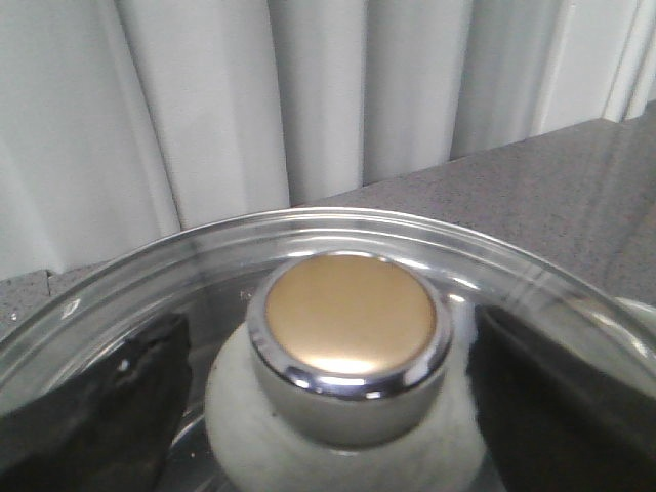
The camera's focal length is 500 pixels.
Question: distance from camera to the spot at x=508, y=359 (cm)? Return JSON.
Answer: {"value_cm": 9.6}

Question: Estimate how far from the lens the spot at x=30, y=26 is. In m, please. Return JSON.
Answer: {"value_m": 0.313}

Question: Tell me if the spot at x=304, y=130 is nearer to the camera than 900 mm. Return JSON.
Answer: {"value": true}

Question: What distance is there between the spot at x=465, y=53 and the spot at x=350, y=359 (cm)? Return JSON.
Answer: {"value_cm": 50.2}

